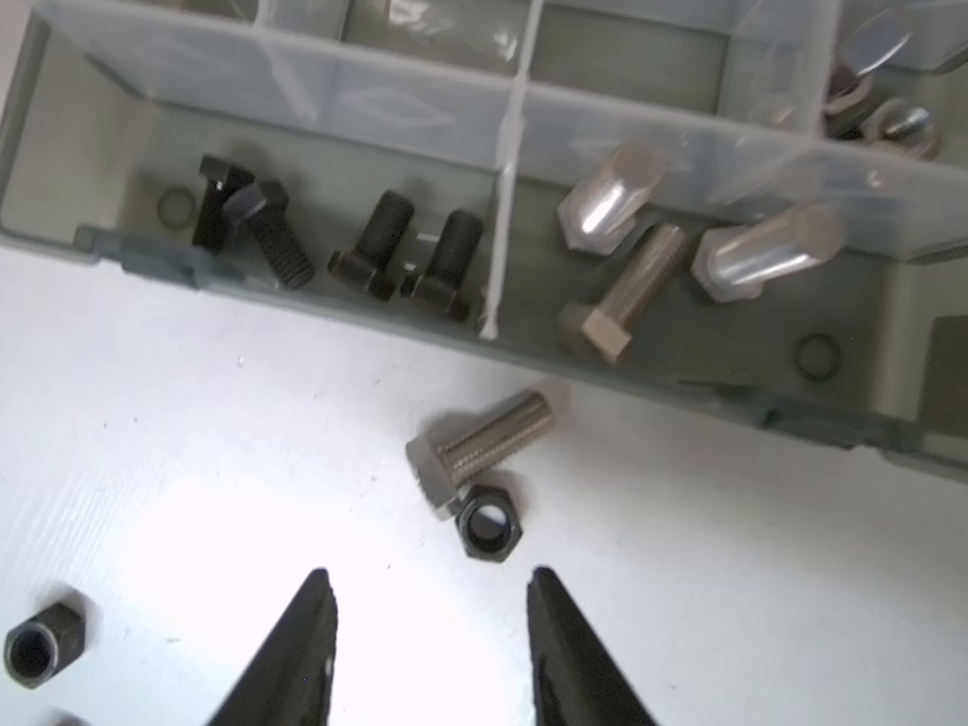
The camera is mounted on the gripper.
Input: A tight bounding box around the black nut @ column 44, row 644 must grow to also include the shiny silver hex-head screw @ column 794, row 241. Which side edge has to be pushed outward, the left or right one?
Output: right
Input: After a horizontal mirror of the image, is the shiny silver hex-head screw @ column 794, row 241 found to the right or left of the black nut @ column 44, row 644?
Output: left
